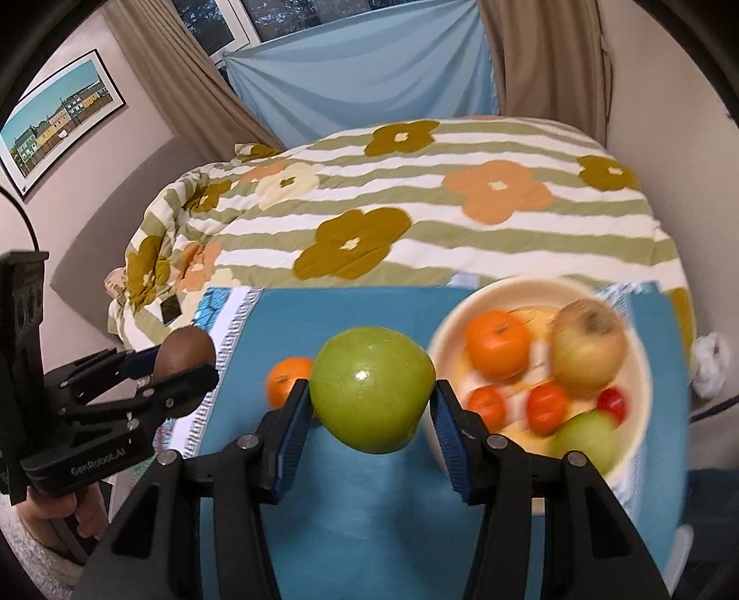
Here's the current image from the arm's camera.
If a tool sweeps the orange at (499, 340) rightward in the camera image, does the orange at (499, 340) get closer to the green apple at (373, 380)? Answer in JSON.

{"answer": "no"}

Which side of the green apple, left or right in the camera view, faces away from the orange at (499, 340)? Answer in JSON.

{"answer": "left"}

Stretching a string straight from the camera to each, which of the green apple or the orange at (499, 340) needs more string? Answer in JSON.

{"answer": "the orange"}

